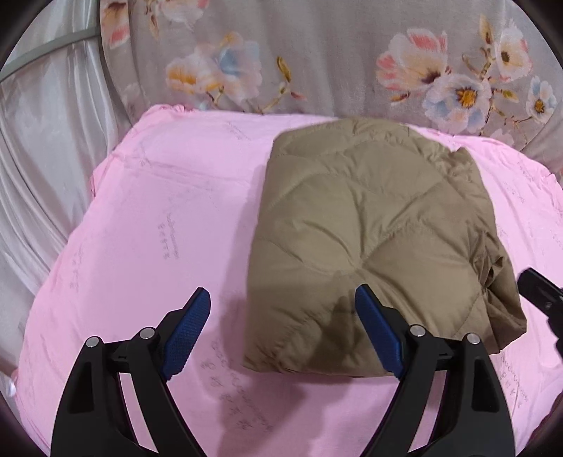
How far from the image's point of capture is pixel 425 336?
0.060 meters

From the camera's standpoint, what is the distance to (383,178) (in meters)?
0.164

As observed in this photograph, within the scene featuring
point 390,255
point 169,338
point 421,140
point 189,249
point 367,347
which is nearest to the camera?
point 169,338

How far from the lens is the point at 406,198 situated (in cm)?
14.9

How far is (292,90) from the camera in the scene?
0.435 metres

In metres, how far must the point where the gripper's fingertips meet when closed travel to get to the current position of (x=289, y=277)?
0.011

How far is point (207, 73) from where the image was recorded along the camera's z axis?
0.410 metres

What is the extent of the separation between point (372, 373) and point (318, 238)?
104mm

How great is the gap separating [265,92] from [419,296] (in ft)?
1.700

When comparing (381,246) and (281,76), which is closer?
(381,246)

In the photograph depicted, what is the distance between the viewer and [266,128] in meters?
0.443

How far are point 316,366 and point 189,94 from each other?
0.638 meters

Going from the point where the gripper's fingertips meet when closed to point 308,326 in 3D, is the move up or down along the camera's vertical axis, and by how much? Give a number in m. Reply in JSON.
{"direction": "down", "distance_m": 0.026}

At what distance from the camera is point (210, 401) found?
144 millimetres

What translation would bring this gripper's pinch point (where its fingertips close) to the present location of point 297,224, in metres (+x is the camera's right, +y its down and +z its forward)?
(0.012, -0.037, 0.028)

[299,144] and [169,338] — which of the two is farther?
[299,144]

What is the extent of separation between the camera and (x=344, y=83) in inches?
15.41

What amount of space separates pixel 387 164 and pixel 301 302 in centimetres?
14.2

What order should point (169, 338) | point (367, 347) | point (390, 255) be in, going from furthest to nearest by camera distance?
point (390, 255), point (367, 347), point (169, 338)

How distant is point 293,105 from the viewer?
0.469m

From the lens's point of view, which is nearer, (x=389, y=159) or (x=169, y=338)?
(x=169, y=338)

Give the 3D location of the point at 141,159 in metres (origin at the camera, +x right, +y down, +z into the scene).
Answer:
(-0.283, -0.140, 0.353)

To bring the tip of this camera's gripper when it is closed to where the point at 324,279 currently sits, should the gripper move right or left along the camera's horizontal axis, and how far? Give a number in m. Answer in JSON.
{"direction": "right", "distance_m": 0.028}

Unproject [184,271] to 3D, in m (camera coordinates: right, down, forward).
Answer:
(-0.121, 0.054, 0.245)

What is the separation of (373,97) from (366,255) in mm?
450

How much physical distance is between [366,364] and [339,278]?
0.061 meters

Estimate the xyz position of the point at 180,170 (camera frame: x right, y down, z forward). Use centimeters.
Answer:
(-18.1, -10.3, 34.7)
